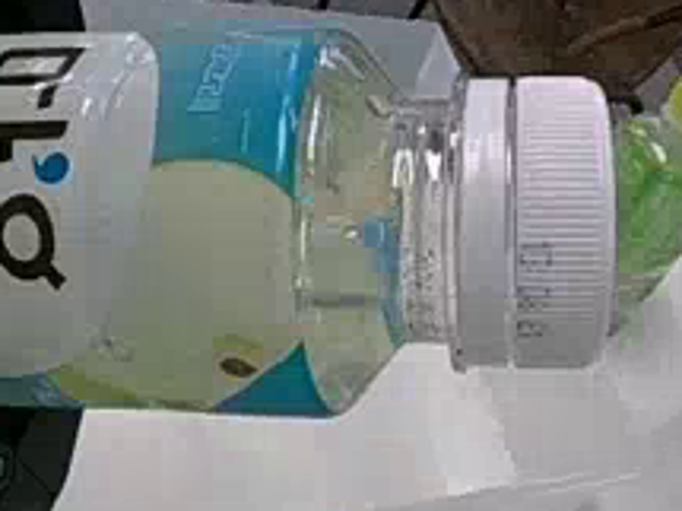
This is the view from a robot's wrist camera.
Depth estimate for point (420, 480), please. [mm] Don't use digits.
Three hundred four millimetres
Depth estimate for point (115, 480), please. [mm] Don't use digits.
Two hundred eighty-three millimetres
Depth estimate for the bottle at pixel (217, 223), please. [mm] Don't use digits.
Ninety-two millimetres
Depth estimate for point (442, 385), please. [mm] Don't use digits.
Three hundred thirty-five millimetres
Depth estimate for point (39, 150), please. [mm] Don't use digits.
Ninety-three millimetres
